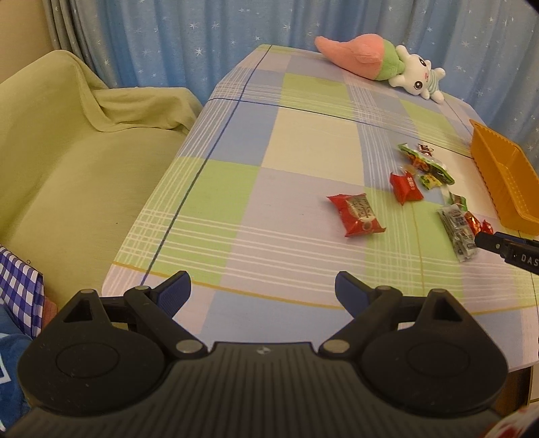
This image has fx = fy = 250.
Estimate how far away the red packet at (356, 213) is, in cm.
28.8
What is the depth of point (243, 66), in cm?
55.6
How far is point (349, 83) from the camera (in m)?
0.539
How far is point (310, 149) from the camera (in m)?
0.368
